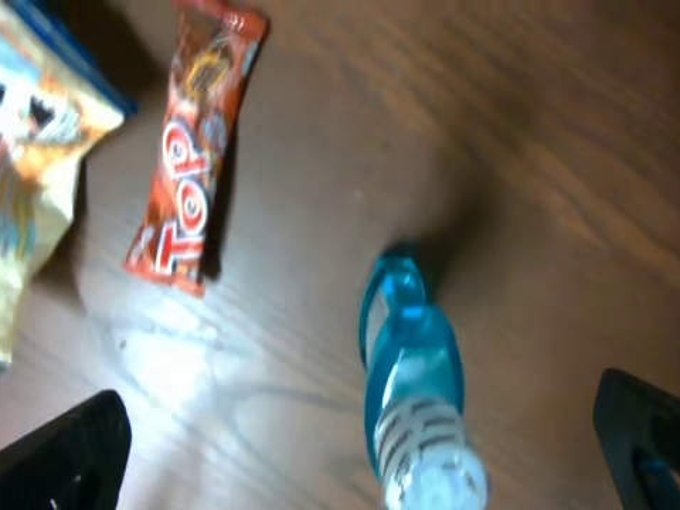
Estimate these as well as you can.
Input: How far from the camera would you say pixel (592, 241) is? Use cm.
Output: About 29.4 cm from the camera.
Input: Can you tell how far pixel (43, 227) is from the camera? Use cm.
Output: 27.4 cm.
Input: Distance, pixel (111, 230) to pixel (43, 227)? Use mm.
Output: About 37 mm.
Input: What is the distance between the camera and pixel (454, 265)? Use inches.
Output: The camera is 11.8 in from pixel (454, 265).
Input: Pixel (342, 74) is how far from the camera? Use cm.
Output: Around 27.7 cm.
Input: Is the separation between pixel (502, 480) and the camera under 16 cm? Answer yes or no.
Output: no
